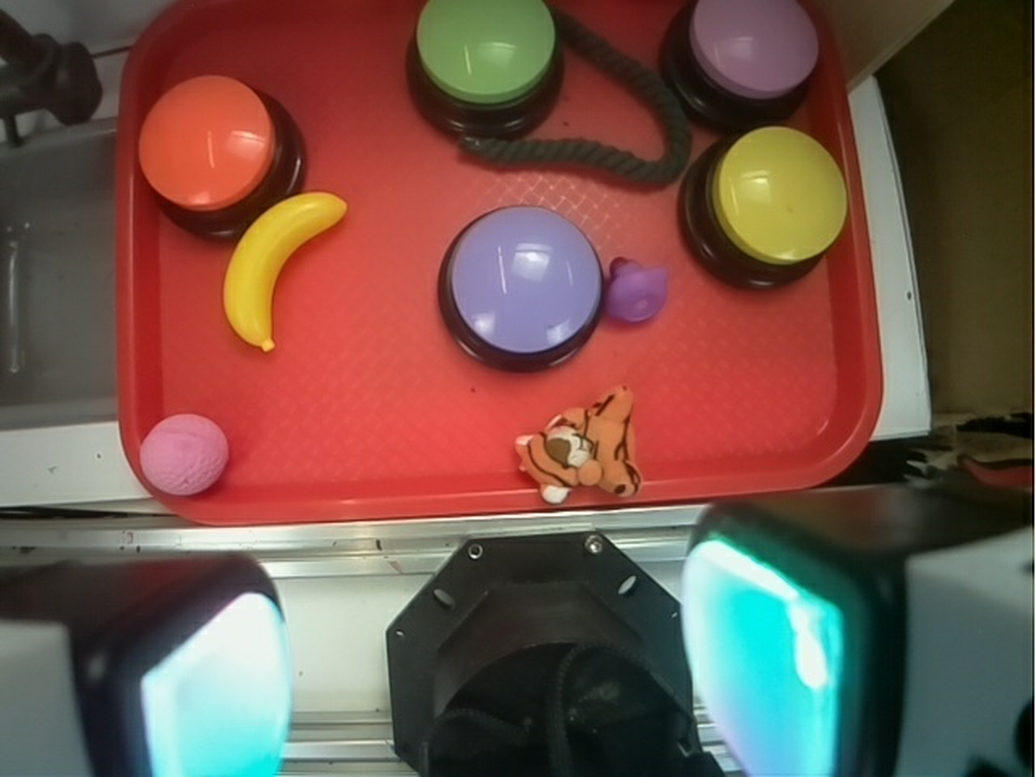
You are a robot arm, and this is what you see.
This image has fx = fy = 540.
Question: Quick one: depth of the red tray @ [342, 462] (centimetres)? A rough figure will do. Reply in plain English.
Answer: The red tray @ [342, 462] lies at roughly 29 centimetres from the camera.

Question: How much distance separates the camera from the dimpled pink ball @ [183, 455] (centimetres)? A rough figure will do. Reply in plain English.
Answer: The estimated depth of the dimpled pink ball @ [183, 455] from the camera is 26 centimetres.

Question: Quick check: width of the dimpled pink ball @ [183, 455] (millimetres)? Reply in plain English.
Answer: The width across the dimpled pink ball @ [183, 455] works out to 43 millimetres.

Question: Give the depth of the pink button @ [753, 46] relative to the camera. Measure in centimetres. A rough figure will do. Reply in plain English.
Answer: Relative to the camera, the pink button @ [753, 46] sits at a depth of 27 centimetres.

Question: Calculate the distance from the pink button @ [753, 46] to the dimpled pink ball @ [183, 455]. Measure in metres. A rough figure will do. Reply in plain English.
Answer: Taking depth into account, the pink button @ [753, 46] and the dimpled pink ball @ [183, 455] are 0.37 metres apart.

